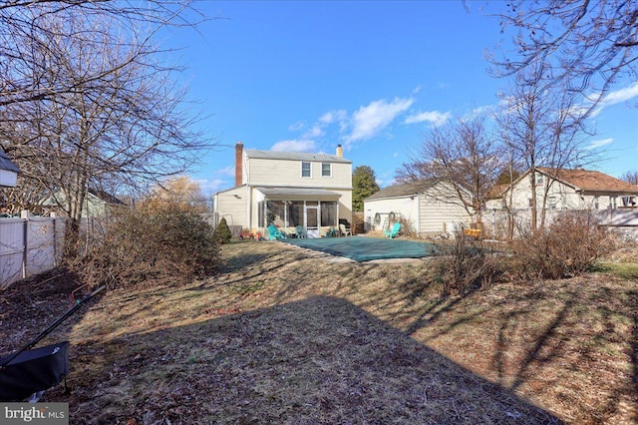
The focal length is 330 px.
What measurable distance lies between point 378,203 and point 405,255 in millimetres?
13626

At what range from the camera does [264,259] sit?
1046cm

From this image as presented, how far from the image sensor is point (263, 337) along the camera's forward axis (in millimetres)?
4125

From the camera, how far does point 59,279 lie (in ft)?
22.1

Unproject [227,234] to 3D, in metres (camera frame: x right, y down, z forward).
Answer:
(-4.52, 1.11, 16.34)

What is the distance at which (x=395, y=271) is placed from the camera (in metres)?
7.59

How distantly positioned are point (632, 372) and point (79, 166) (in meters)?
7.07

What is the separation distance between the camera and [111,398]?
2688 mm

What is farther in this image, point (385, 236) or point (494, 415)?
point (385, 236)

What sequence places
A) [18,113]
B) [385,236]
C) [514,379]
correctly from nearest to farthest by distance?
[514,379]
[18,113]
[385,236]

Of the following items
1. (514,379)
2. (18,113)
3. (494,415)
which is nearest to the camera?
(494,415)

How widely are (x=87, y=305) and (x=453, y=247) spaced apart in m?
6.57

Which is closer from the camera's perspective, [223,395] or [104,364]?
[223,395]

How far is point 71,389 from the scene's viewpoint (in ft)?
9.25

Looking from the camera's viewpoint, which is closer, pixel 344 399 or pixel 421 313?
pixel 344 399

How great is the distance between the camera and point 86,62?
510 centimetres

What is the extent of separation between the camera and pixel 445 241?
6156mm

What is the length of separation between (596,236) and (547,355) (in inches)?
178

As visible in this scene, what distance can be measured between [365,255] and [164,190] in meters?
5.73

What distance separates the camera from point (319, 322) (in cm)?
466

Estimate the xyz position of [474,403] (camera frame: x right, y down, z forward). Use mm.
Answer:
(1219, 1502, 2596)

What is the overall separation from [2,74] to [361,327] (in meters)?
5.02

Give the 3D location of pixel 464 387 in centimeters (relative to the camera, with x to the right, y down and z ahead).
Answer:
(126, 151, 286)
